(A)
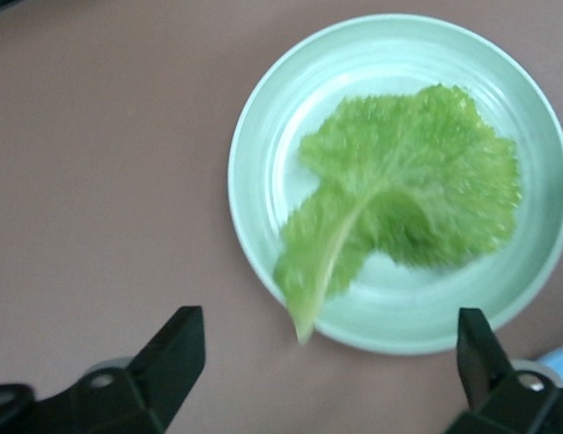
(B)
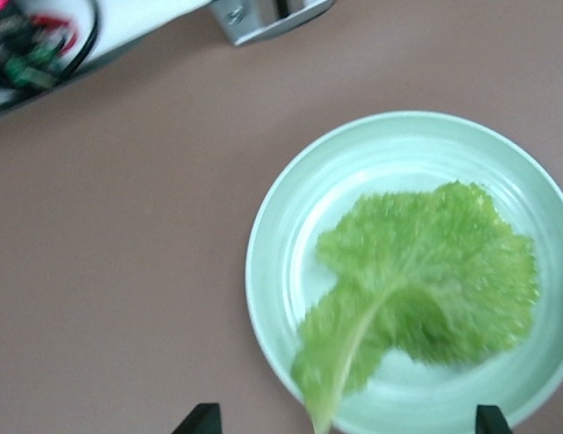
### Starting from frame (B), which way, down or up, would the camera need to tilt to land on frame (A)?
down

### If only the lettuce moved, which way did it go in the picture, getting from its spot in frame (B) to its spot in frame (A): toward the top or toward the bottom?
toward the top

